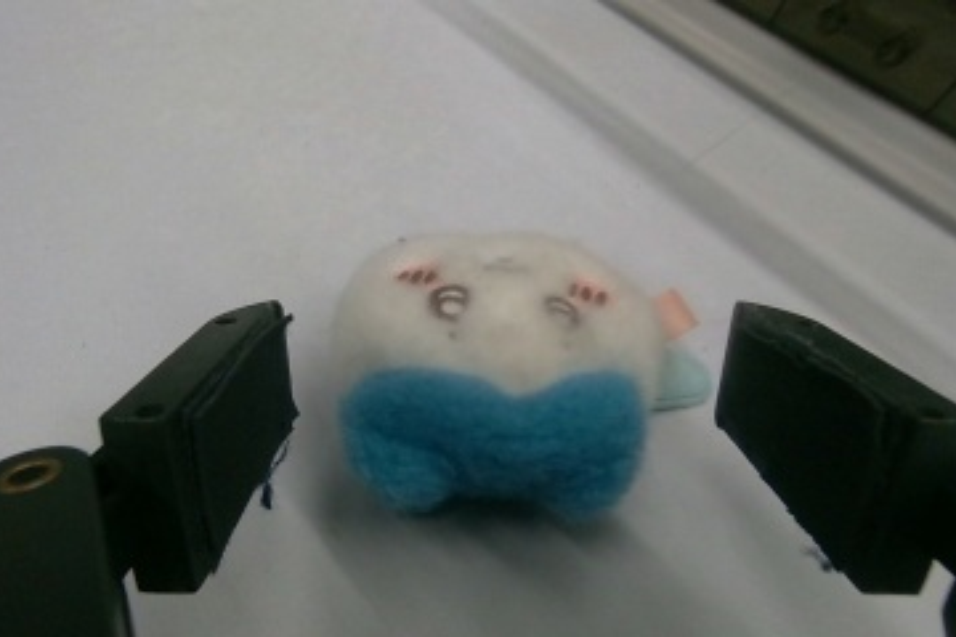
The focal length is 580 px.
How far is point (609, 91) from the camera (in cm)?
20.5
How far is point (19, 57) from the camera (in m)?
0.174
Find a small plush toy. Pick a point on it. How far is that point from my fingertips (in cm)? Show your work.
Where the fingertips would meet: at (504, 351), depth ≈ 11.2 cm
Small plush toy: at (500, 372), depth ≈ 9.9 cm
Ahead = object depth - fingertip depth = 9.9 - 11.2 = -1.3 cm
Right of the fingertips ≈ -0.2 cm
Down from the fingertips ≈ 0.3 cm
Total distance = √(ahead² + right² + down²) = √((-1.3)² + (-0.2)² + 0.3²) = 1.3 cm
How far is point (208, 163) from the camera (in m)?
0.159
